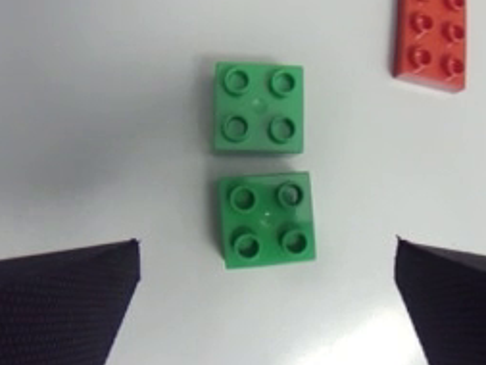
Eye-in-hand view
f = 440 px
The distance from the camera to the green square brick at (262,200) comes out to 15 centimeters.
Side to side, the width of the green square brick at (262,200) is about 3 centimeters.
